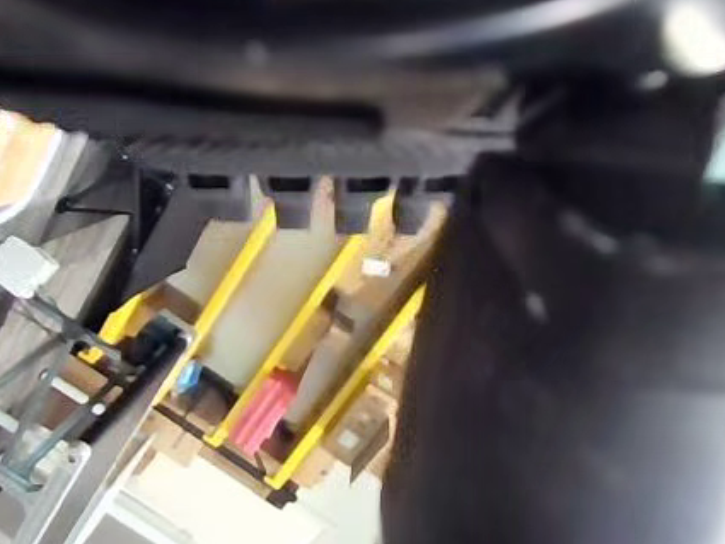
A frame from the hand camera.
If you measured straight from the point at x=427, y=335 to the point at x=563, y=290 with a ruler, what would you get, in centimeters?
~1.6 cm
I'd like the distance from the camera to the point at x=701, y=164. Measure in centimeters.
~4.6 cm
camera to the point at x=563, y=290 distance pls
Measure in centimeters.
~4.7 cm
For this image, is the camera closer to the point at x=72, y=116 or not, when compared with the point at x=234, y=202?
yes
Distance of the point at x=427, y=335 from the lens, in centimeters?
~5.7 cm
